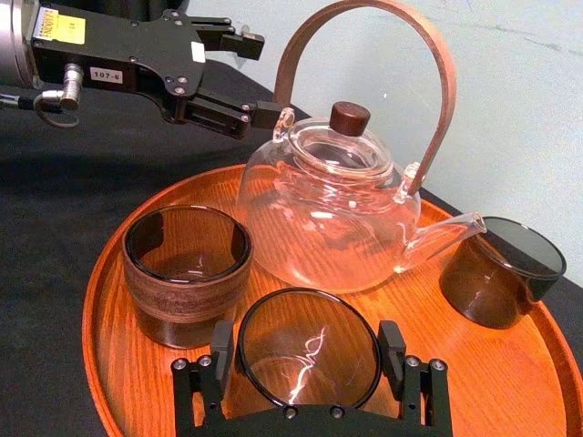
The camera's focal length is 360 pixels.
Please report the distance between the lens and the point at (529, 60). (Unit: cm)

33.7 centimetres

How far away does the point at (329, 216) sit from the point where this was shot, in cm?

23.5 centimetres

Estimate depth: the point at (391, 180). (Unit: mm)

246 millimetres

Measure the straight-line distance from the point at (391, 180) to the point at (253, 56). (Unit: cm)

15.8 centimetres

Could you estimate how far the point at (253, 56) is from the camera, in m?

0.299 metres

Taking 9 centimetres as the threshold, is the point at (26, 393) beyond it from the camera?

yes

